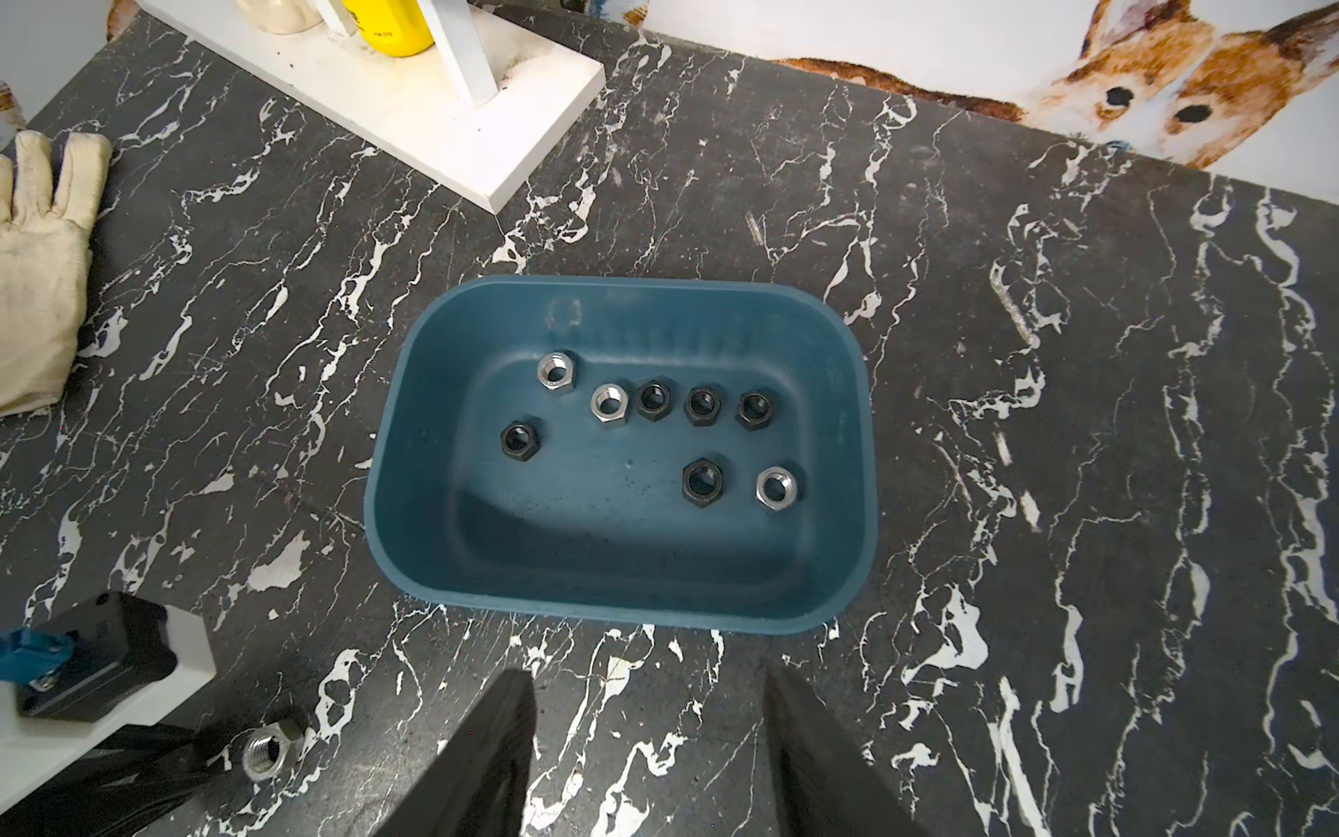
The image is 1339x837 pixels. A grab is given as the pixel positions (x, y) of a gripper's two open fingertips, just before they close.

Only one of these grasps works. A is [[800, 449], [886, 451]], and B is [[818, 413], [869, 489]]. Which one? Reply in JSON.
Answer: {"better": "A", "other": "slips"}

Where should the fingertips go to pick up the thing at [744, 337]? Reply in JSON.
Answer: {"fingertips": [[642, 668], [652, 562]]}

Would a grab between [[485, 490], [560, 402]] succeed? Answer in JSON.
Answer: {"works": false, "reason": "blocked"}

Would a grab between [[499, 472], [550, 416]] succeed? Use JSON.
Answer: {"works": true}

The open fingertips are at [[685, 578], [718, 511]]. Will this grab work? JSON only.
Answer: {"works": false, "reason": "finger_hits_object"}

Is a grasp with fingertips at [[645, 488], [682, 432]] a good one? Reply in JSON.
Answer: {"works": false, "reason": "misses"}

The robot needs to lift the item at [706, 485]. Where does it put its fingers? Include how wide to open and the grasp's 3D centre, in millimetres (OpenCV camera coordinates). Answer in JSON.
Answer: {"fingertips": [[665, 478], [741, 495]], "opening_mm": 46, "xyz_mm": [32, 35, 284]}

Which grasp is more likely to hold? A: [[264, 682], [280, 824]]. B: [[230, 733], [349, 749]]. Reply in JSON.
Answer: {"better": "A", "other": "blocked"}

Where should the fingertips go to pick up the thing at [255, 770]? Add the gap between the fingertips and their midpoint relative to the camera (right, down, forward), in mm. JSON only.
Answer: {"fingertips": [[275, 698], [280, 797]], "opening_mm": 46, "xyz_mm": [-204, 165, 256]}

